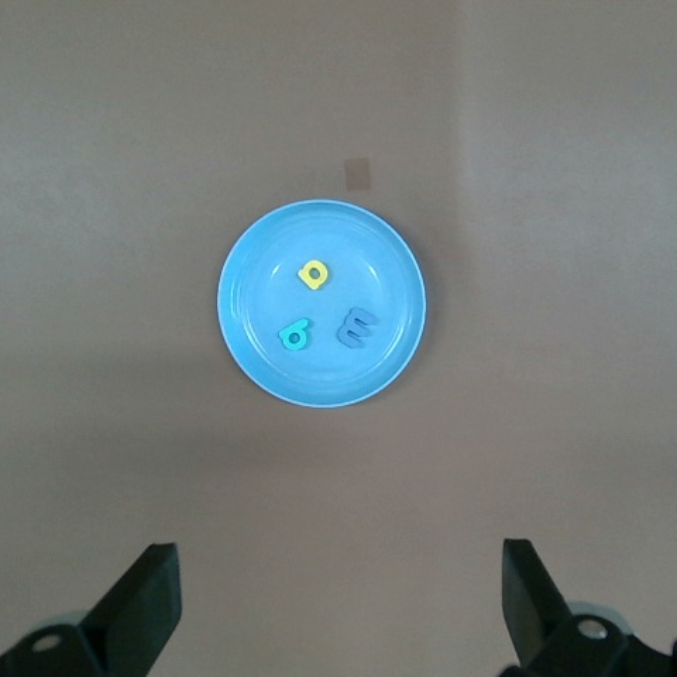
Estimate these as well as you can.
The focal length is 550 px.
Question: In the tool frame, what's the up-or-down component of the offset to the blue plate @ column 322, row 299 from the tool axis? Answer in a sentence.
Answer: I'd say 73 mm up.

Question: Do I correct left or right to get aligned with the blue plate? Tell me briefly.
Answer: Looks like left.

Question: What's the range from the camera to the blue plate? Tell me briefly.
Answer: Somewhere near 539 mm.

